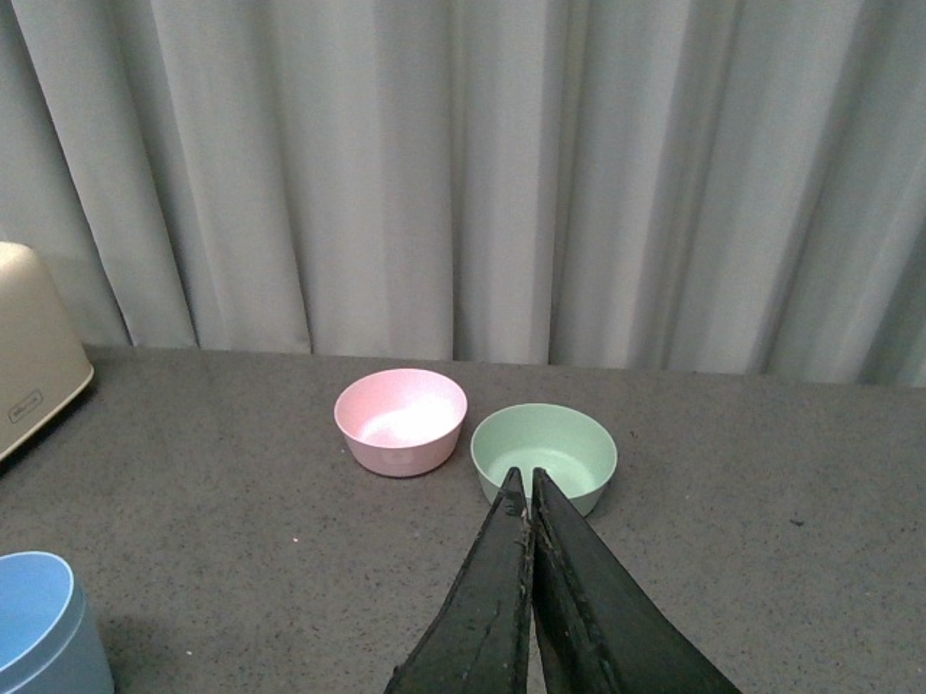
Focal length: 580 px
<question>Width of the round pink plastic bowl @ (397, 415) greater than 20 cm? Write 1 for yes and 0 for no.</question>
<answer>0</answer>
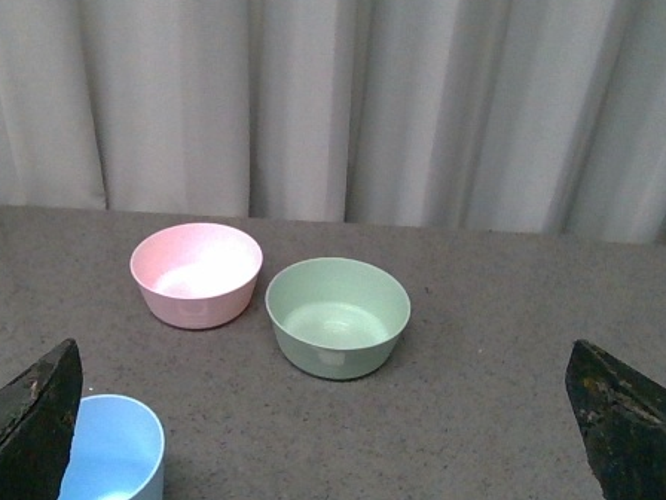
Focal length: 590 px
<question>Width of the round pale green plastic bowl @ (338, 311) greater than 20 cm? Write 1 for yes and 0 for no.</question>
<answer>0</answer>
